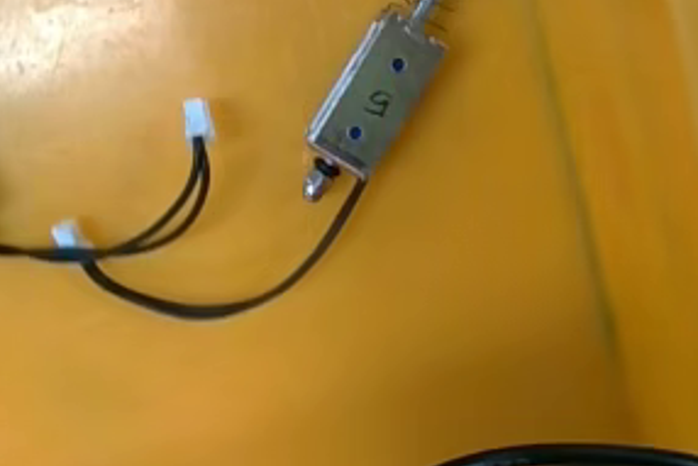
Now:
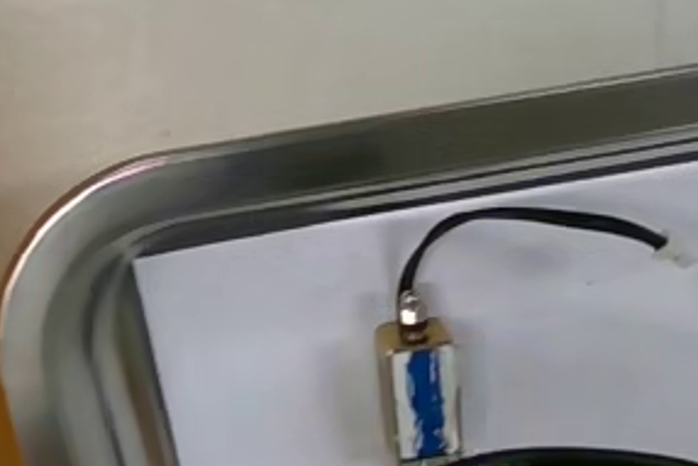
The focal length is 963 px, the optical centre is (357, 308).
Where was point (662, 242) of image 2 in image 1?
out of view
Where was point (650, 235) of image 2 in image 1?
out of view
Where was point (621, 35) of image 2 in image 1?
out of view
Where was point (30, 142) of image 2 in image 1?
out of view
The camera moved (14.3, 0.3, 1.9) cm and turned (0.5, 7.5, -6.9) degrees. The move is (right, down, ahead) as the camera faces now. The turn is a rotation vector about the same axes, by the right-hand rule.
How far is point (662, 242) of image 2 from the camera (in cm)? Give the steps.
Same point in image 1: out of view, so can't triangulate
Depth ≈ 22.1 cm
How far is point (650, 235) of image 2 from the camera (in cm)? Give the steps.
Same point in image 1: out of view, so can't triangulate
Depth ≈ 22.0 cm
